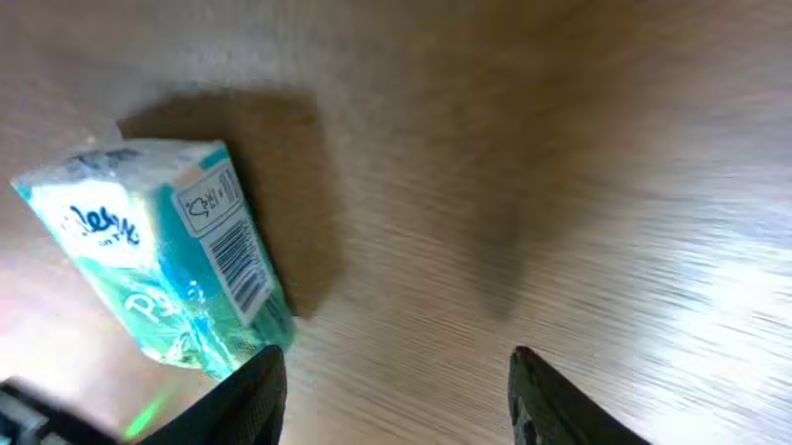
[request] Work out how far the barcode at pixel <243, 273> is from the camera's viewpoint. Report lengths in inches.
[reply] approx. 4.5 inches
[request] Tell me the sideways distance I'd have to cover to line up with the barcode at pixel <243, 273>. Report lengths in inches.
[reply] 1.7 inches to the left
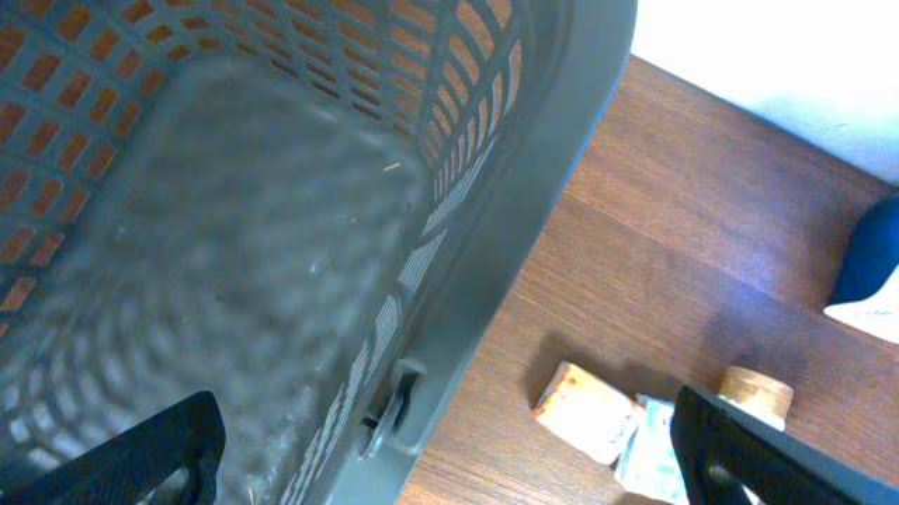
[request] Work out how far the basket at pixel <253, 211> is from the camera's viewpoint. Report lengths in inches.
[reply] approx. 14.5 inches
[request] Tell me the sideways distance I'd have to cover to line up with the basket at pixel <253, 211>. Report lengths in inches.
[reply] 6.3 inches to the left
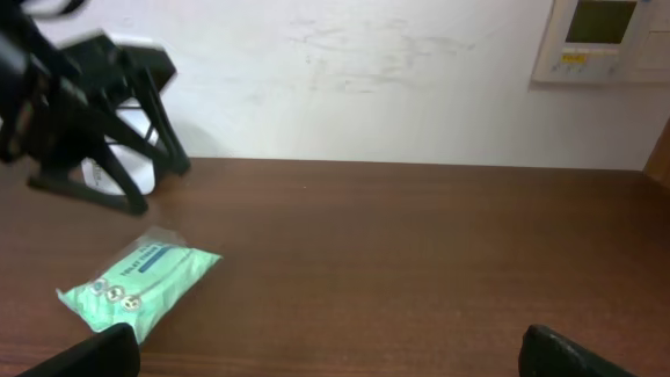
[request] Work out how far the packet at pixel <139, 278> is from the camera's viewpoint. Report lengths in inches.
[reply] approx. 11.9 inches
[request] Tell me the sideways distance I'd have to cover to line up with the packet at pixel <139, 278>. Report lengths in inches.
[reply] 5.9 inches to the left
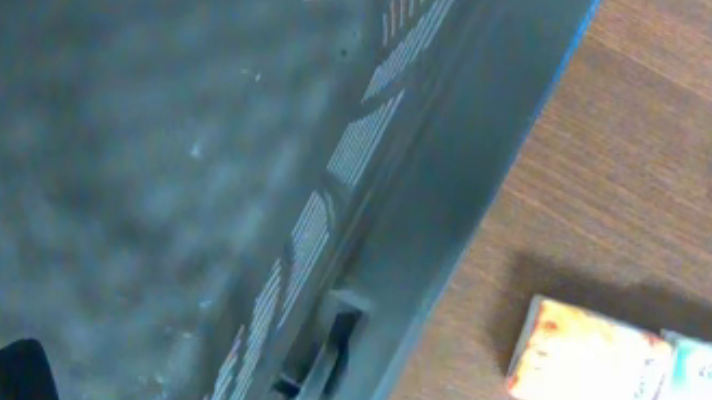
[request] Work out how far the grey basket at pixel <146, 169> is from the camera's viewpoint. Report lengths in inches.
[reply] approx. 14.4 inches
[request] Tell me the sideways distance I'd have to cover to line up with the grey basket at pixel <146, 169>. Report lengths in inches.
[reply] 5.4 inches to the left
